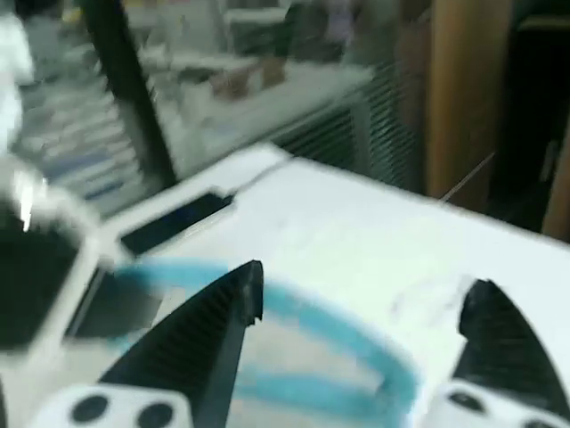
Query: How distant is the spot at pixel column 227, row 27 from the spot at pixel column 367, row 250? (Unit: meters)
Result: About 0.51 m apart.
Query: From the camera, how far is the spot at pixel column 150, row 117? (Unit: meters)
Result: 0.70 m or so.
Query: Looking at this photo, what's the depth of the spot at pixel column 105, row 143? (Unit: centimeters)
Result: I'd say 69 cm.
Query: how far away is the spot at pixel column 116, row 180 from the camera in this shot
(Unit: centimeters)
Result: That's 72 cm.
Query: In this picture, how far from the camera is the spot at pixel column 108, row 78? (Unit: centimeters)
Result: Looks like 65 cm.
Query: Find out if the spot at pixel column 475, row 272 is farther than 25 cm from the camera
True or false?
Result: true
